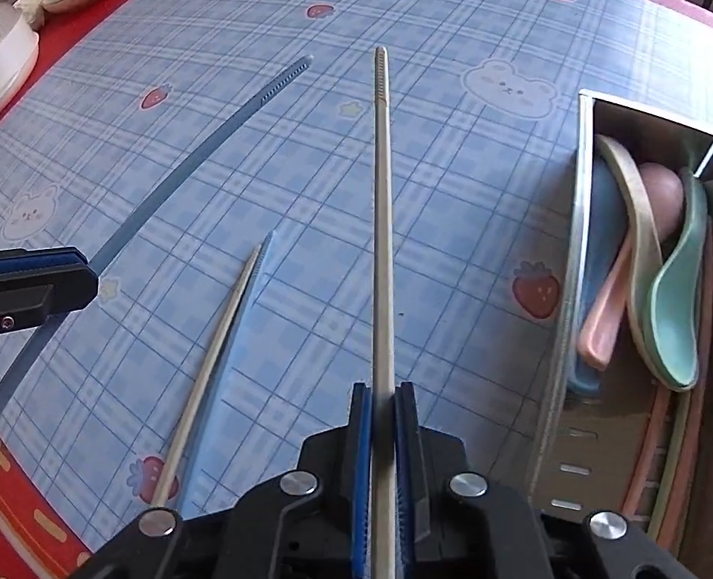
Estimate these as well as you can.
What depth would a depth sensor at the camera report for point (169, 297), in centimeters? It's about 24 cm away.
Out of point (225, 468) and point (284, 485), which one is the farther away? Point (225, 468), I'd say.
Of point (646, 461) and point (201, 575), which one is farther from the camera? point (646, 461)
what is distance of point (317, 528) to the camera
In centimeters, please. Approximately 7 cm.
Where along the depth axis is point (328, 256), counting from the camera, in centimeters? Roughly 24 cm from the viewpoint.
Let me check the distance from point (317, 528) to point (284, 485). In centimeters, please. 1 cm
